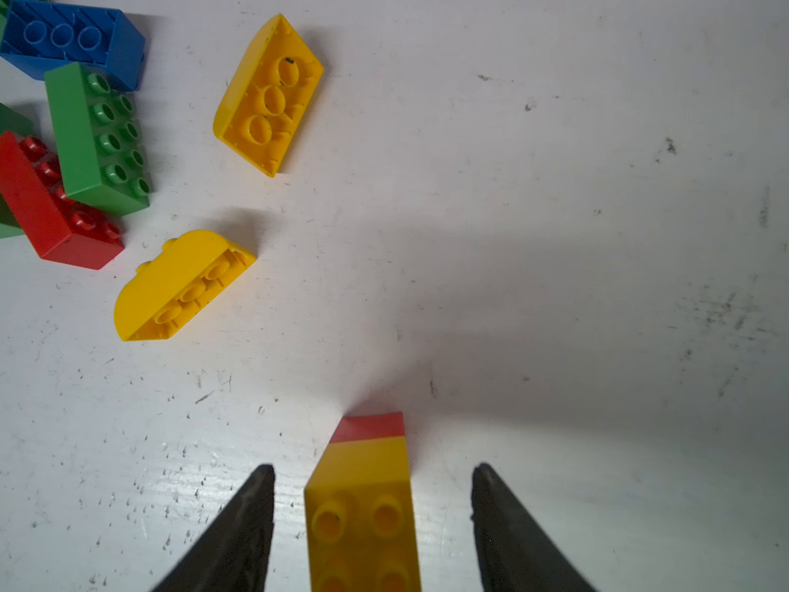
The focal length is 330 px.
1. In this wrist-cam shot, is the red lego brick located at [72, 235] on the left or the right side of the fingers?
I'd say left.
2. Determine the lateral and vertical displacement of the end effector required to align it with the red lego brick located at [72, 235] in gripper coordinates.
The gripper should go 145mm left and 40mm up.
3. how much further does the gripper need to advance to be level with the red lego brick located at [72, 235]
89mm ahead.
